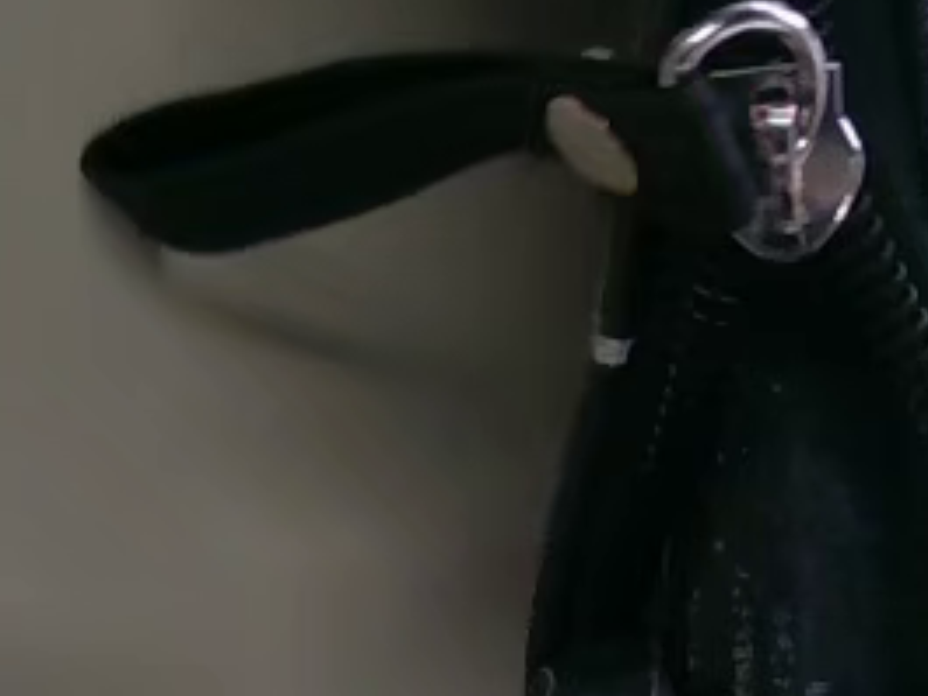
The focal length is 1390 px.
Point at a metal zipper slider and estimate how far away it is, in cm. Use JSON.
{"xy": [800, 113], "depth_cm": 8.3}
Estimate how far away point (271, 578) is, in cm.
10.0
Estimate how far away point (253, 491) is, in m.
0.099
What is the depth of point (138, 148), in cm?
9.1
